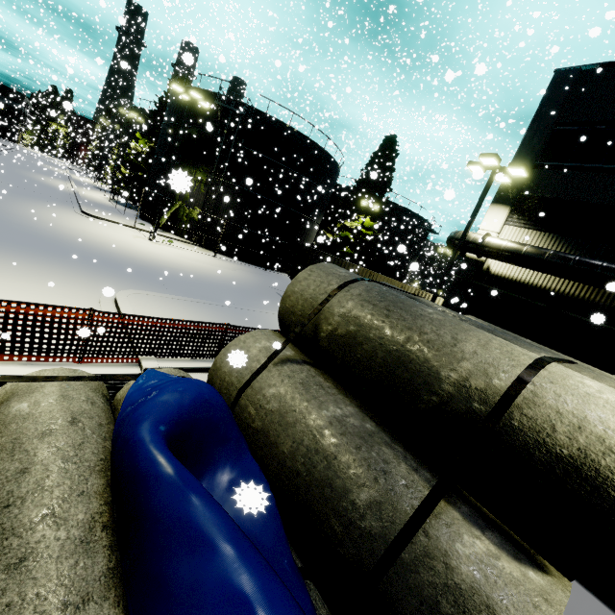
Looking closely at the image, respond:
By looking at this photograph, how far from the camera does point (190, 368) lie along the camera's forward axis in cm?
756

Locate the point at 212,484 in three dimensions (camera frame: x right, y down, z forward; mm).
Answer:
(-758, 1420, 2463)

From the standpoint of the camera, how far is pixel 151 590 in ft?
5.24

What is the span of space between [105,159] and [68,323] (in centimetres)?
6938

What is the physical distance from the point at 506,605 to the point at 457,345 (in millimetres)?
2546

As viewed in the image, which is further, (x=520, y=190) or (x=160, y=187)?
(x=160, y=187)

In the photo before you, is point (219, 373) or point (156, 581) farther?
point (219, 373)

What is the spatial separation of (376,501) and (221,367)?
358cm

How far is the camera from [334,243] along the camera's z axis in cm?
3688

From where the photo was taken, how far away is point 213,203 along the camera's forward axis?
26.5 meters

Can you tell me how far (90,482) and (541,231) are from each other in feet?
56.7

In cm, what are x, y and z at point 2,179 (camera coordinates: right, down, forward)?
(-2344, -986, 2362)

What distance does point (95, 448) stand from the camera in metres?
2.57

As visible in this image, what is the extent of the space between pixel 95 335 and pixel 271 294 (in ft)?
46.4

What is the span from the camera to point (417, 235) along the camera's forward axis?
42.1 m

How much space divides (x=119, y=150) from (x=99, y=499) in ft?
177

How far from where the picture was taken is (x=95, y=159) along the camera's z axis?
65.7 metres

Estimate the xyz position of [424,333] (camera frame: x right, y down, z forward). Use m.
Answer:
(1.68, 0.38, 4.41)

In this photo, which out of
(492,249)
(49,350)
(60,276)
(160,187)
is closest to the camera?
(49,350)

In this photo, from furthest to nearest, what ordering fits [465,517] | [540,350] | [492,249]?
[492,249] → [540,350] → [465,517]

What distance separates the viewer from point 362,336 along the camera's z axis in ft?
16.0

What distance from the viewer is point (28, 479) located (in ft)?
7.01
